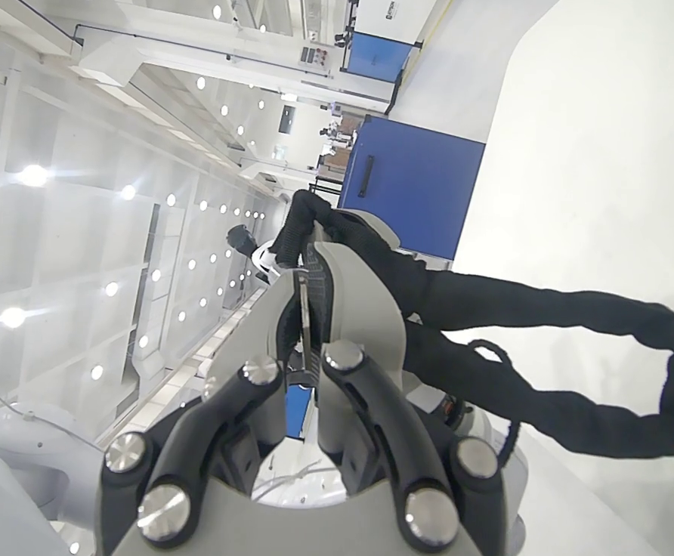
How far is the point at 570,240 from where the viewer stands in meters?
0.420

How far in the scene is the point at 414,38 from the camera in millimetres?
4729

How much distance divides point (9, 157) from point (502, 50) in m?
3.844

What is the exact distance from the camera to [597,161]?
0.412m

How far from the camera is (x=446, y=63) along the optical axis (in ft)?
11.508

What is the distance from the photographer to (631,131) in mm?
373

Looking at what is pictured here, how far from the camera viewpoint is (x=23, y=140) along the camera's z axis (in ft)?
8.896

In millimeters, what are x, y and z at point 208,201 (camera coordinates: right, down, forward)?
(-2098, -1294, 5823)

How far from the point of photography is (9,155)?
2633 mm

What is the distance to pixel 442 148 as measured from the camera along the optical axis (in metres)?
1.229

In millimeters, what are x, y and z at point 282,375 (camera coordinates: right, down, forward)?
(-13, 23, 87)

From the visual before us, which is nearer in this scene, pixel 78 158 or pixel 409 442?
pixel 409 442

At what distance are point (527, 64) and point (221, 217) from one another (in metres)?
5.814

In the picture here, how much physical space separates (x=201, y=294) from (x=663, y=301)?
6347 millimetres

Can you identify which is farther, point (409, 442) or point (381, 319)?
point (381, 319)

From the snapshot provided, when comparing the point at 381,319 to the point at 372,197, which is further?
the point at 372,197

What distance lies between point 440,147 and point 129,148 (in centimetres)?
413.2
